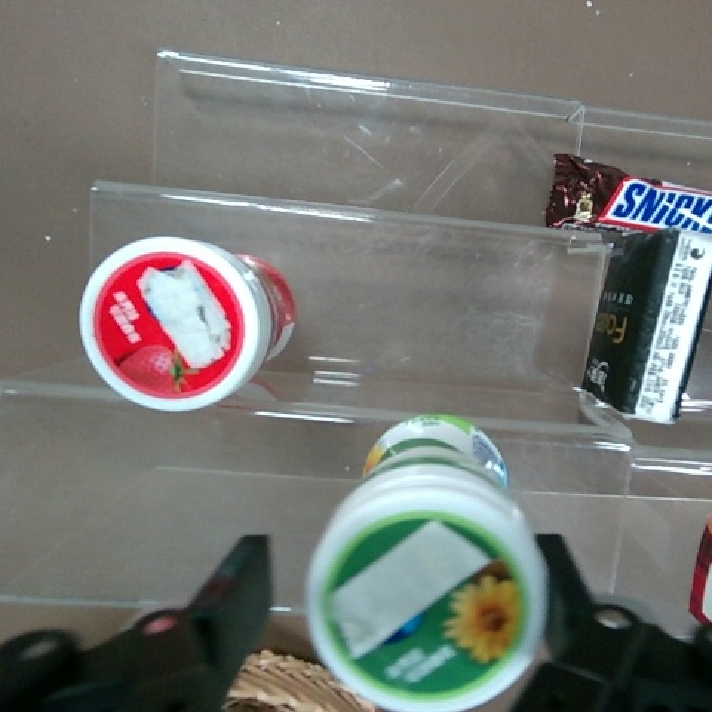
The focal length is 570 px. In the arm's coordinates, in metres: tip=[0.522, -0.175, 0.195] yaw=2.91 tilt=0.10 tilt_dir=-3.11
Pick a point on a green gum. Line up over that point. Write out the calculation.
Green gum: pixel (426, 586)
Going straight down, the gripper lands at: (404, 553)
Offset right in the image: about 0.004 m
Offset up in the image: about 0.005 m (measured in the arm's xy plane; from this camera angle, the point appears below the landing spot)
Image right, in the arm's axes = (cos(yaw), sin(yaw)) = (cos(2.91), sin(2.91)) = (-0.973, 0.230)
Image up, in the arm's axes = (-sin(yaw), cos(yaw)) = (-0.230, -0.973)
Move = offset right * image right + offset up * image up = 0.004 * (-0.973, 0.230) + 0.005 * (-0.230, -0.973) = (-0.005, -0.004) m
Goal = tip + move = (0.522, -0.175) + (-0.005, -0.004) = (0.517, -0.179) m
Distance to move = sqrt((-0.005)^2 + (-0.004)^2) = 0.006 m
Lined up before the move (within 0.02 m)? 0.006 < 0.02, so yes
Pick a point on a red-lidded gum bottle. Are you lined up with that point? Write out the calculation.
Red-lidded gum bottle: pixel (177, 322)
Going straight down, the gripper lands at: (404, 553)
Offset right in the image: about -0.067 m
Offset up in the image: about 0.062 m
Image right, in the arm's axes = (cos(yaw), sin(yaw)) = (cos(2.91), sin(2.91)) = (-0.973, 0.230)
Image up, in the arm's axes = (-sin(yaw), cos(yaw)) = (-0.230, -0.973)
Move = offset right * image right + offset up * image up = -0.067 * (-0.973, 0.230) + 0.062 * (-0.230, -0.973) = (0.051, -0.076) m
Goal = tip + move = (0.522, -0.175) + (0.051, -0.076) = (0.573, -0.251) m
Distance to move = sqrt(0.051^2 + (-0.076)^2) = 0.092 m
Lined up (within 0.02 m)? 0.092 >= 0.02, so no
